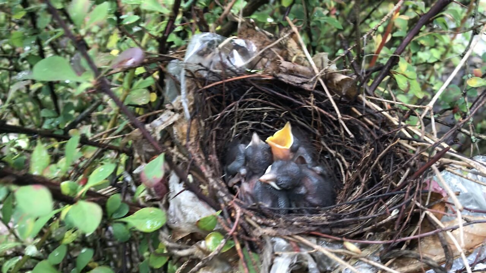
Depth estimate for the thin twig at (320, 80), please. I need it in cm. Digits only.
22.4

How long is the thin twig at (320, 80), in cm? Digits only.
7.2

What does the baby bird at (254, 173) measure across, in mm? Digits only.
20

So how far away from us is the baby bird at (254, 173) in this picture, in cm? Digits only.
25.7

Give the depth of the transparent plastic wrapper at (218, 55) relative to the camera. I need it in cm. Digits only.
22.4

